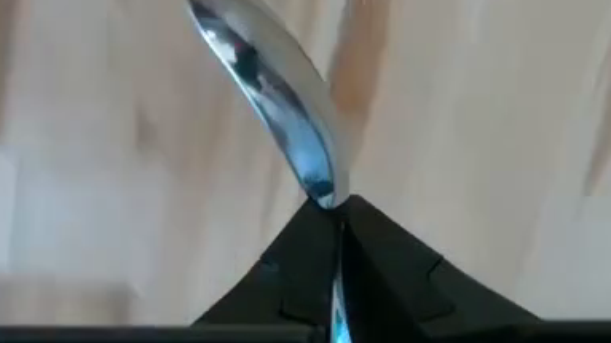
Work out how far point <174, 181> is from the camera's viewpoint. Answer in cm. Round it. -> Roughly 16 cm.
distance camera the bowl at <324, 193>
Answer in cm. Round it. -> Roughly 10 cm.
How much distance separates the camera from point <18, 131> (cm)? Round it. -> Roughly 14 cm.
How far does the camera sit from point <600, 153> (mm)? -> Roughly 187 mm.
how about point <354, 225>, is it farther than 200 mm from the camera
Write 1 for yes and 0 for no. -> 0
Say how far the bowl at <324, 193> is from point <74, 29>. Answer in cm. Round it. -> Roughly 9 cm.
